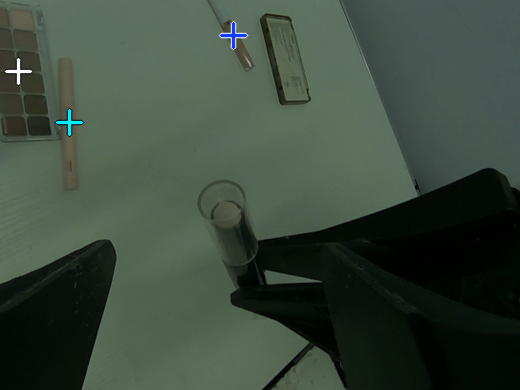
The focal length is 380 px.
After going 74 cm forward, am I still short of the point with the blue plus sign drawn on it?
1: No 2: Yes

1

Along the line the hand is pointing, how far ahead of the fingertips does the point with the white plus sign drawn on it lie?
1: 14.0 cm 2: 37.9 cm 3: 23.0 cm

3

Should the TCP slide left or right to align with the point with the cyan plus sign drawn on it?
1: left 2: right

1

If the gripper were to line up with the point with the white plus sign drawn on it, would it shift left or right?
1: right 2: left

2

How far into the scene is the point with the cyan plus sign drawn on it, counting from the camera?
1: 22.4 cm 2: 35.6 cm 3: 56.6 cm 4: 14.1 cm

2

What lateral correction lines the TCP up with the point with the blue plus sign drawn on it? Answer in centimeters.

Right: 0.6 cm

